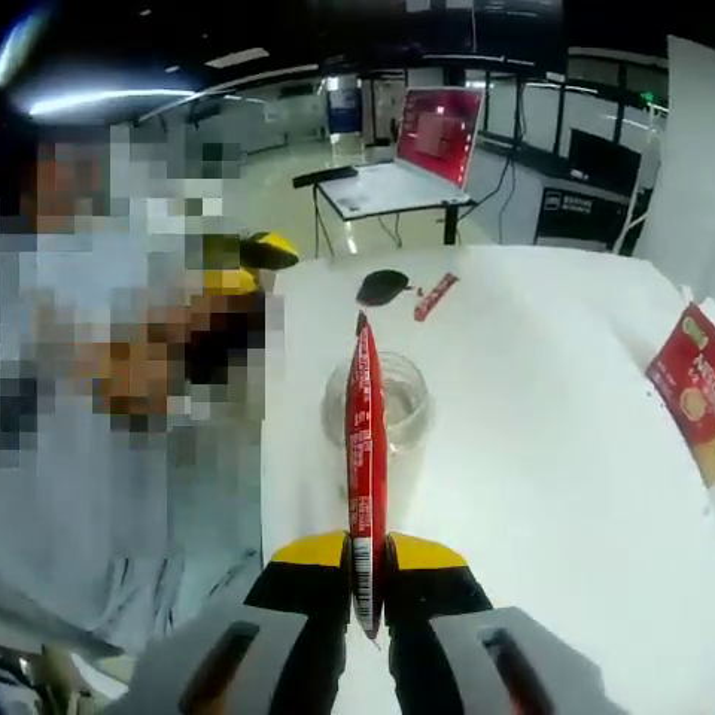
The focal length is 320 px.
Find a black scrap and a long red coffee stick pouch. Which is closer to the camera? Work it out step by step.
Black scrap: at (382, 286), depth ≈ 51.7 cm
Long red coffee stick pouch: at (365, 432), depth ≈ 12.2 cm
Compare the depths: 12.2 < 51.7
Answer: long red coffee stick pouch
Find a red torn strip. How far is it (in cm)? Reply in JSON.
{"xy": [435, 295], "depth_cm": 52.0}
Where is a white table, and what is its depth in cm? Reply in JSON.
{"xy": [545, 492], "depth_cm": 30.0}
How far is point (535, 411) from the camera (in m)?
0.367
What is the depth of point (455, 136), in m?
0.461
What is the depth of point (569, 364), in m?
0.414
